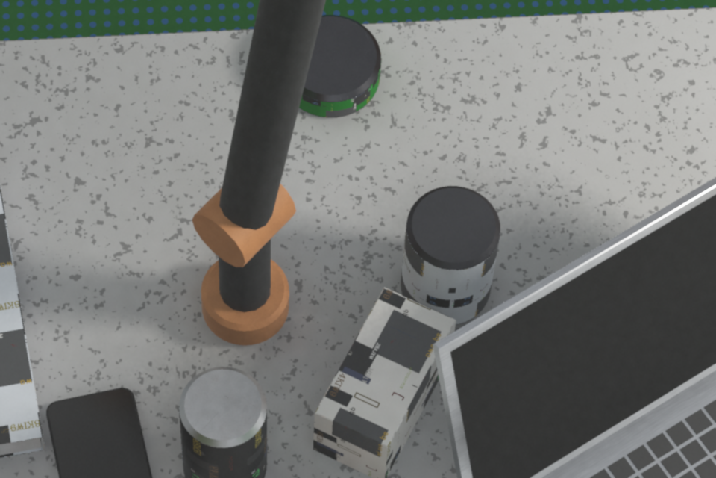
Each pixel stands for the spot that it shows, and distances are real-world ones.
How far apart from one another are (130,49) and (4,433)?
1.238 feet

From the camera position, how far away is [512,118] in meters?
2.29

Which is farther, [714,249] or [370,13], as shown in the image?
[370,13]

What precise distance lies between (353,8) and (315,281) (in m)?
1.22

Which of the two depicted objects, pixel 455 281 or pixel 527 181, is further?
pixel 527 181

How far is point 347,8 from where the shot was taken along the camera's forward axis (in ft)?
11.10

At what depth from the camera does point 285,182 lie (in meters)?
2.25

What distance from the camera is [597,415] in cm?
211.6

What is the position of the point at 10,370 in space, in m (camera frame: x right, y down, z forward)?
(-0.275, 0.104, 2.137)

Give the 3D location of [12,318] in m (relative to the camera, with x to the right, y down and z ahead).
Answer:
(-0.276, 0.063, 2.158)

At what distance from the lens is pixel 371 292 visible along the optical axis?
2208 mm

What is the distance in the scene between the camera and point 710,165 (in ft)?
7.45

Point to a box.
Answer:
[381, 385]

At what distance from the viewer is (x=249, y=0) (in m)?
3.38

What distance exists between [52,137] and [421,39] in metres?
0.33

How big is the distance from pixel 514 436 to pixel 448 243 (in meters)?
0.16

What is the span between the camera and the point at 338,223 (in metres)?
2.24

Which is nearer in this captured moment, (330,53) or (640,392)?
(640,392)
